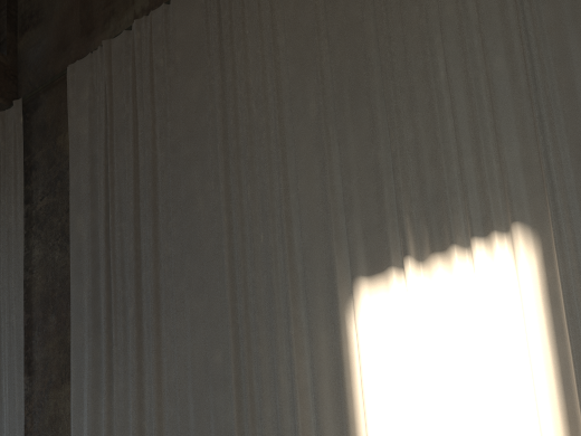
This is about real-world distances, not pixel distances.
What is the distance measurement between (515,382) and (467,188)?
179cm

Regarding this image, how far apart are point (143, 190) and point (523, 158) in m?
4.79

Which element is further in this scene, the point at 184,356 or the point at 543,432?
the point at 184,356

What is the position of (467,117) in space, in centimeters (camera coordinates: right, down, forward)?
(155, -85, 894)

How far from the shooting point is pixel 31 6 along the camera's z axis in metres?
14.5

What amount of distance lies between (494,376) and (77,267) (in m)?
5.88

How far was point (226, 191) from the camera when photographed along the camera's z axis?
1060 cm

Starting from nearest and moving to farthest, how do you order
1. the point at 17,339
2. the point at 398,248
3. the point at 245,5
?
the point at 398,248, the point at 245,5, the point at 17,339

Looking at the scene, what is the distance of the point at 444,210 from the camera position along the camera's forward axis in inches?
345

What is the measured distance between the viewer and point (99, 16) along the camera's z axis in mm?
13348

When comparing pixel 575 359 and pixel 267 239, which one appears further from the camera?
pixel 267 239

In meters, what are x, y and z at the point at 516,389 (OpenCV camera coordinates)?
(1.81, 1.36, 7.79)

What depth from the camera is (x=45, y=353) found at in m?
12.2

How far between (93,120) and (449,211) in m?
5.56

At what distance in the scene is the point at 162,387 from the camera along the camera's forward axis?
10.4 meters

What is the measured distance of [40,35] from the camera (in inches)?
558

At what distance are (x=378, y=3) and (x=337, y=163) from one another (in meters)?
1.56

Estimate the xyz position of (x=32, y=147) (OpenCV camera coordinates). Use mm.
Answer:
(-3497, -945, 13580)

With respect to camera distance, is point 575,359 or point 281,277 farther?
point 281,277

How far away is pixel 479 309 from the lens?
8.24 metres

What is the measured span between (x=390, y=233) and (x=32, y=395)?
5544mm

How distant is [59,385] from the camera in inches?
466

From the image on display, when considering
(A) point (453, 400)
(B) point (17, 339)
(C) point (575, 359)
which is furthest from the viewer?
(B) point (17, 339)
